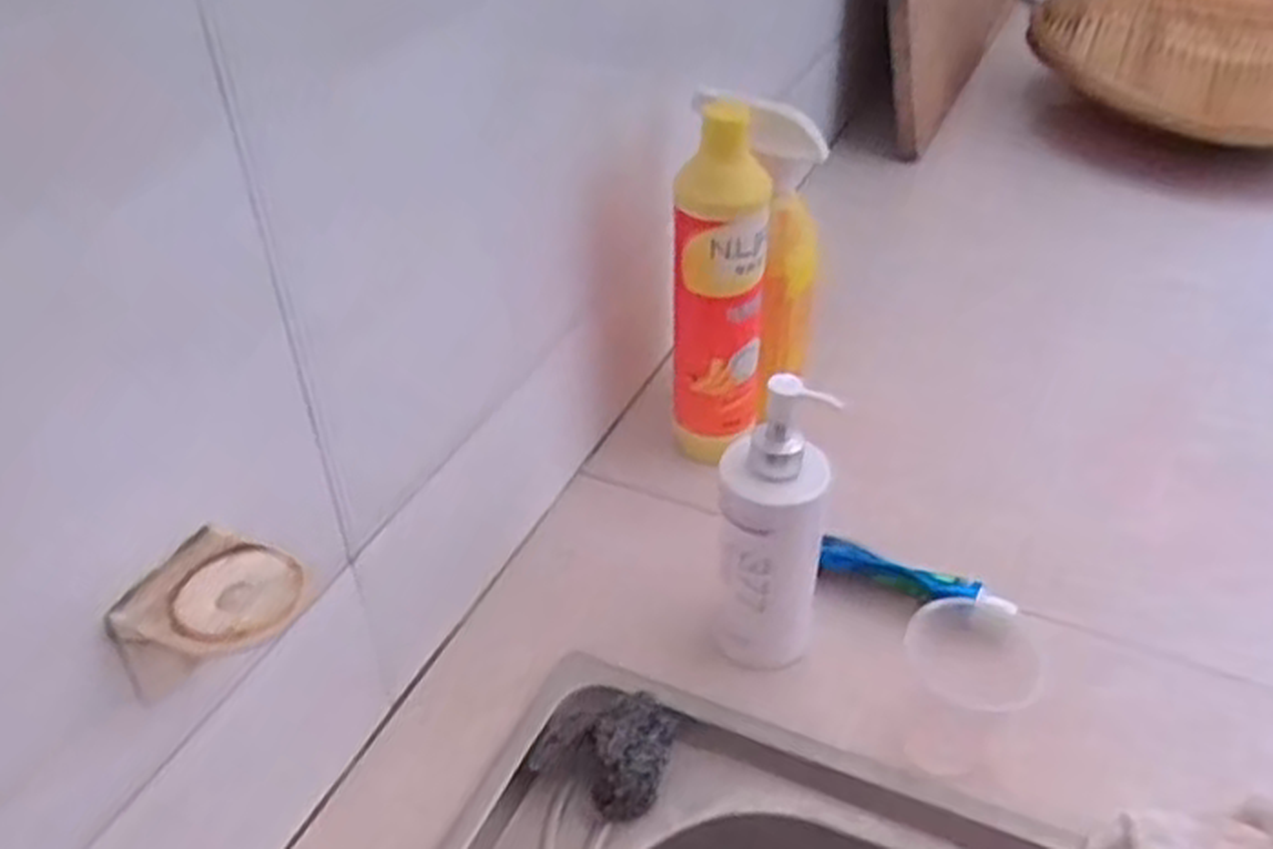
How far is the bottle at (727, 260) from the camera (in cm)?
67.3
